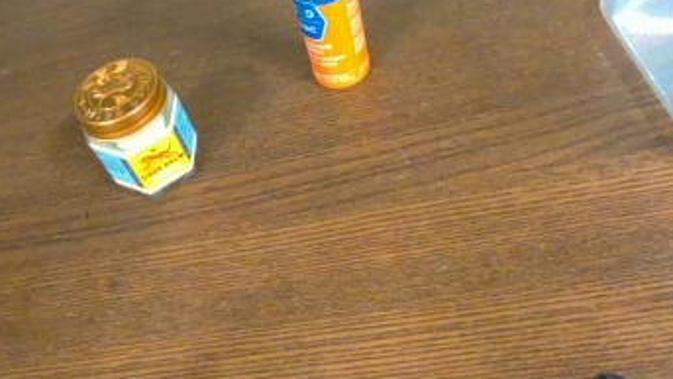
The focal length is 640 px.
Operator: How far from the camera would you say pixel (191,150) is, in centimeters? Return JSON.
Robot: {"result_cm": 28.6}
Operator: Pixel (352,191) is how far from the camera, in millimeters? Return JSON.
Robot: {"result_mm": 268}
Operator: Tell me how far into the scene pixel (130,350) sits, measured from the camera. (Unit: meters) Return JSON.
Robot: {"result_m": 0.240}
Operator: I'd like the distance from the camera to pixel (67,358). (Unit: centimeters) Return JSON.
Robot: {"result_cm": 24.3}
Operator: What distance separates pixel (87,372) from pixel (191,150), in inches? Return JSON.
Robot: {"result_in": 4.1}
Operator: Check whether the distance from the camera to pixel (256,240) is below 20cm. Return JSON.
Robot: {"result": false}
